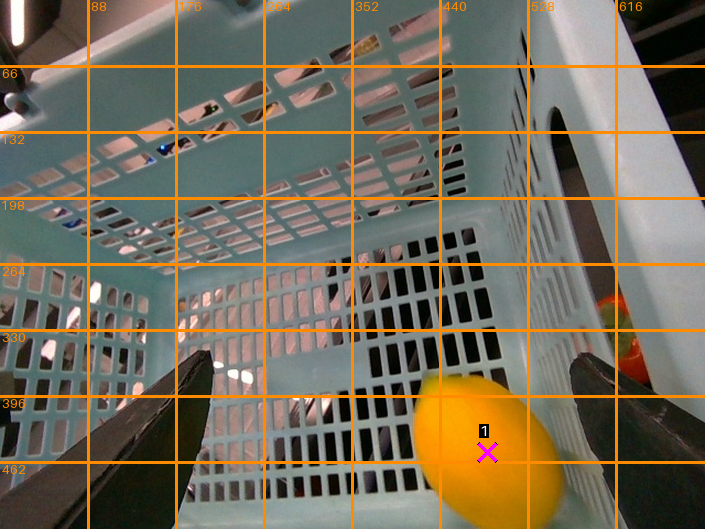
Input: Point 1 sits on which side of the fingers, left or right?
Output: To reach point 1, the hand has to go right.
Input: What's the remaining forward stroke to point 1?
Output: Looking down the gripper's axis, the fingertips are behind point 1 by 57 mm.
